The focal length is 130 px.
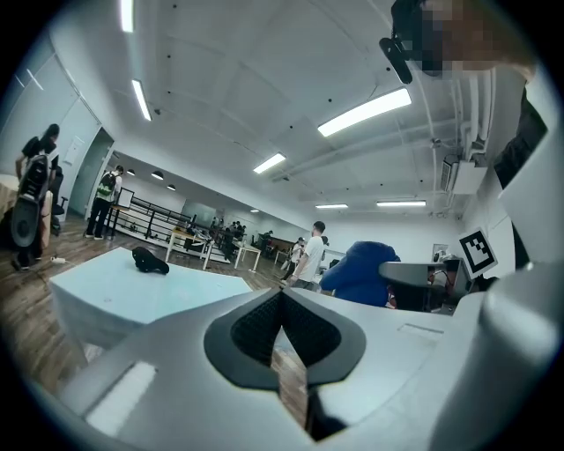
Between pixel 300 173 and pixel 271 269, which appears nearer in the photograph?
pixel 300 173

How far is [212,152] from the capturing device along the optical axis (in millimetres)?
3674

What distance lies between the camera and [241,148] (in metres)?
3.657

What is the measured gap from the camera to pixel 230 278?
1.168 meters

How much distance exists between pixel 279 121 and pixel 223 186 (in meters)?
2.579

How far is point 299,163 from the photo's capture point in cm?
364.0

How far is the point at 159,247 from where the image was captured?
9.419 ft

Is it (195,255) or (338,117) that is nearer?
(338,117)

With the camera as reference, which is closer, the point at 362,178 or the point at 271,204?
the point at 362,178

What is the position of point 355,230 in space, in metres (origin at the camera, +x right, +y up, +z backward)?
(2.898, -0.303, -4.724)

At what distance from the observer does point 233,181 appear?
4.189 meters

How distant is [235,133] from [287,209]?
338.2cm

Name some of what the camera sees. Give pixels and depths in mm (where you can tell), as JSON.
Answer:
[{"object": "cloth", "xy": [359, 272], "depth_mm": 173}, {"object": "table", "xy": [132, 295]}]

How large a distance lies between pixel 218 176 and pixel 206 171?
0.392m

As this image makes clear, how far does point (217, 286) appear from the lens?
0.912 metres

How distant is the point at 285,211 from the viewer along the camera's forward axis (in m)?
5.426

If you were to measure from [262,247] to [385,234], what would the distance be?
5294 mm

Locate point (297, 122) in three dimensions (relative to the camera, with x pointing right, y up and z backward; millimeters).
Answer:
(360, 2098, -2405)
